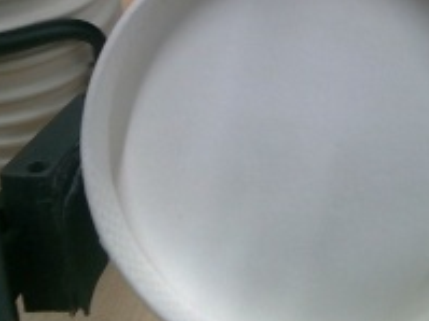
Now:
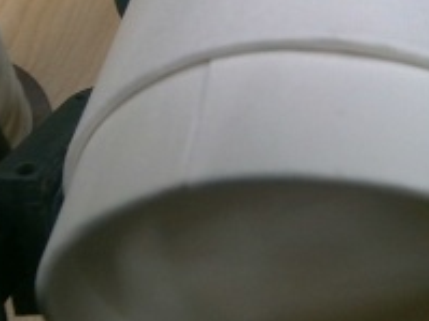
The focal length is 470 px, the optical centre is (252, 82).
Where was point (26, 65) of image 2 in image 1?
hidden
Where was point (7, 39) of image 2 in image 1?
hidden
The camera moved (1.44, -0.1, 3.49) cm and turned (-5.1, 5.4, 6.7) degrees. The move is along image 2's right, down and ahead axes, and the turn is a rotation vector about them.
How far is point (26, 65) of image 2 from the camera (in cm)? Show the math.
Match in image 1: hidden, so can't triangulate
Depth: about 24.2 cm
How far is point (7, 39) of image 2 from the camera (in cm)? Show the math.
Match in image 1: hidden, so can't triangulate
Depth: about 25.1 cm
